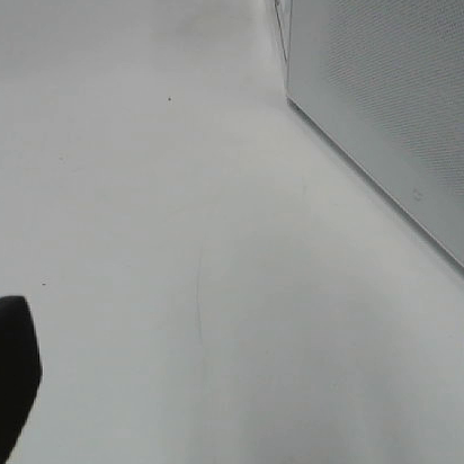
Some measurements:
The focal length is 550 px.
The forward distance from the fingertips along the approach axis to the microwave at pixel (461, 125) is 0.25 metres.
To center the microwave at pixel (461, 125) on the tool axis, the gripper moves 0.13 metres to the right and 0.01 metres up.
